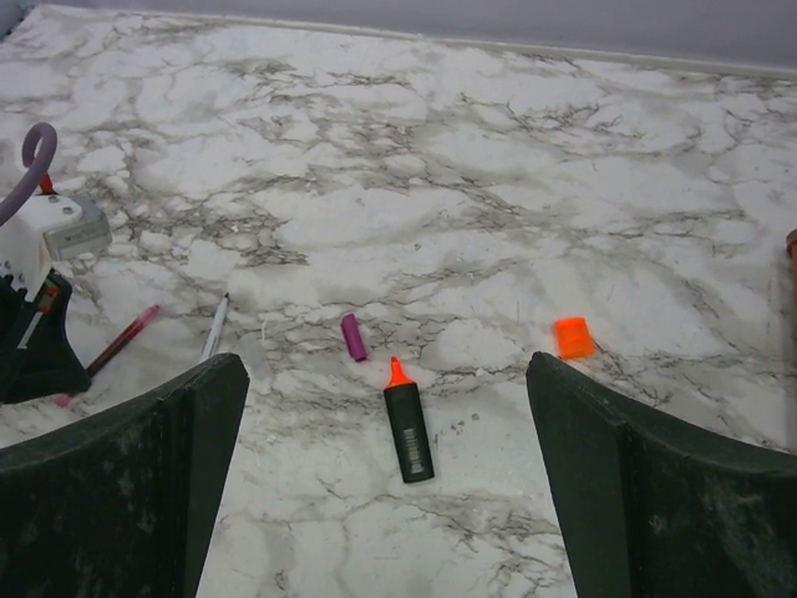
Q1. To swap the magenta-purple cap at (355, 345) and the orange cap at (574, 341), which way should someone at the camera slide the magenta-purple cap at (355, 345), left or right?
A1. right

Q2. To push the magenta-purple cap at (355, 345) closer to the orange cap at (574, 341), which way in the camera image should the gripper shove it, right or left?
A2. right

